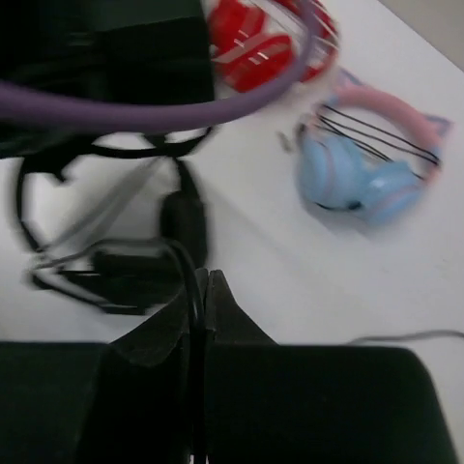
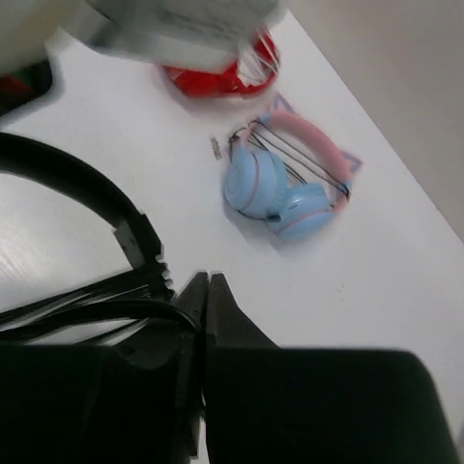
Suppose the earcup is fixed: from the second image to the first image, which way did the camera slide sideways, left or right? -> left
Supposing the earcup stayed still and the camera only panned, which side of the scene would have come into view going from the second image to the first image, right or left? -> left
